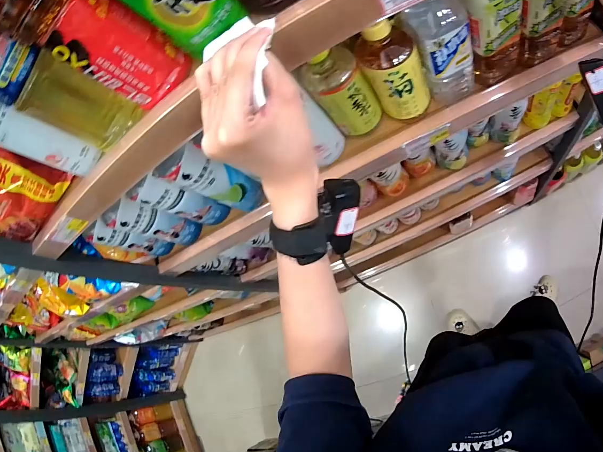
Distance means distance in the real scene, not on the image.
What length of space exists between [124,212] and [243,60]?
30.5 centimetres

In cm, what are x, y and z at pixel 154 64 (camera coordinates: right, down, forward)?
(-11.8, -12.8, 22.1)

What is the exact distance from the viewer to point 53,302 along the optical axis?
58.3cm

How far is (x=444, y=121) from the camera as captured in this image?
15.12 inches

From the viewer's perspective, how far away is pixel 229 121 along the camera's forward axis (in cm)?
18.8

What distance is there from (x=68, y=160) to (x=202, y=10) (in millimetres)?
204

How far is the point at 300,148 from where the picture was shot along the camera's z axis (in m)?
0.23

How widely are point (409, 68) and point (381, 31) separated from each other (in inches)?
2.23

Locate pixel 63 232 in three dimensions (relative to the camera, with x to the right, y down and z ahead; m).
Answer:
(-0.291, 0.010, 0.326)

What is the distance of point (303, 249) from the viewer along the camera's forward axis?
0.27 metres

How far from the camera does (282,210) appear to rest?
25.8 cm

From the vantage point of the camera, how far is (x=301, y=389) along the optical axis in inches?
11.50

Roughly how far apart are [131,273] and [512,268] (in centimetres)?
210.9

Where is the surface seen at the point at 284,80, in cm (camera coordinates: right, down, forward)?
(-1.2, -9.8, 20.7)

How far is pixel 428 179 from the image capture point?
2.061 ft

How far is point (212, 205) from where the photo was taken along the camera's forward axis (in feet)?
1.56

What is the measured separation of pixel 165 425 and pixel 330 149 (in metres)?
1.75

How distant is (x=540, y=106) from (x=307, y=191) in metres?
0.52
